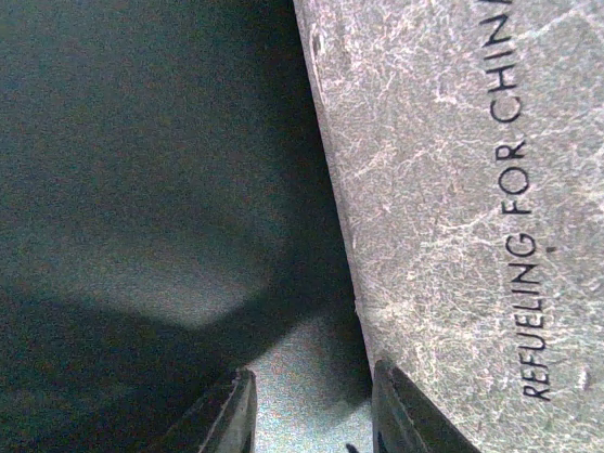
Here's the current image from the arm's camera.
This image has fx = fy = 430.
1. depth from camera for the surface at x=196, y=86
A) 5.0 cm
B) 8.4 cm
B
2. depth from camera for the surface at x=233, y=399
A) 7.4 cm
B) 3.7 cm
A
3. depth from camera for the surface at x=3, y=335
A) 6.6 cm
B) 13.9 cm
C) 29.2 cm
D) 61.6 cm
A
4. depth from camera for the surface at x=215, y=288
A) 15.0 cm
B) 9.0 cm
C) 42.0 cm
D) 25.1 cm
B
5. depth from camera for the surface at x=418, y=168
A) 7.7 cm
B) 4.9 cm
A
